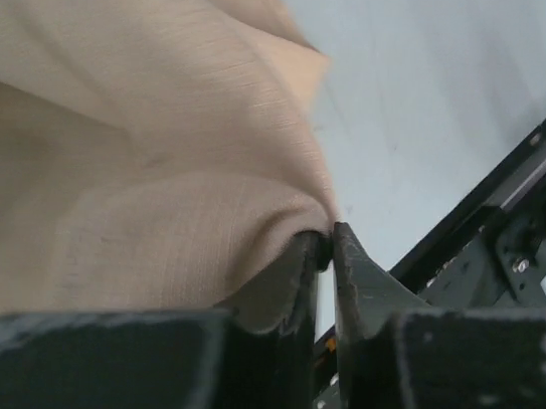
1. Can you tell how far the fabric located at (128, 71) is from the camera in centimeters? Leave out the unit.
17.5
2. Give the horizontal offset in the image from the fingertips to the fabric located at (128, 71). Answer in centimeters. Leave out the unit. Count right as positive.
-8.0
